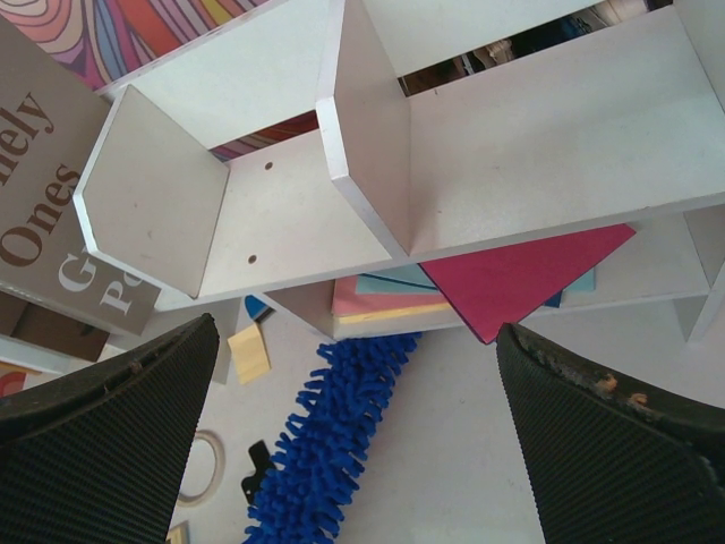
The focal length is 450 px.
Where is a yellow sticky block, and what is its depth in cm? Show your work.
Location: (250, 357)
Edge pixels: (242, 330), (256, 377)
Size in pixels = √((256 - 242)² + (377 - 330)²) = 49 px
True size ≈ 7.4 cm
Depth = focal length · true size / size in pixels = 450 · 7.4 / 49 = 68.0 cm
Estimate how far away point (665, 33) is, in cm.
27.8
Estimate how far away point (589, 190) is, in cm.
25.6
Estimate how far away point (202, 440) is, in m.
0.61
